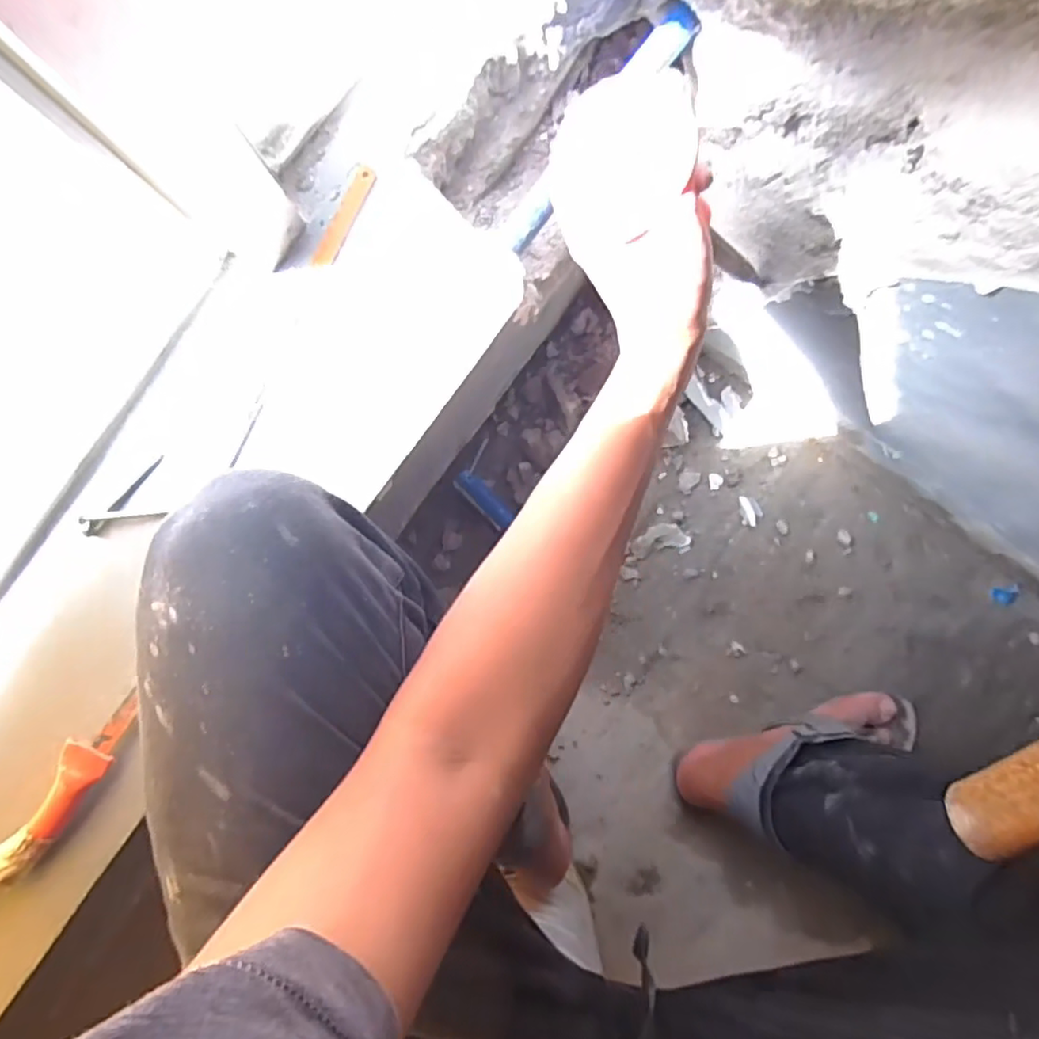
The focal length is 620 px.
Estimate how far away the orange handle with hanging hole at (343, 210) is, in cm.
39.3
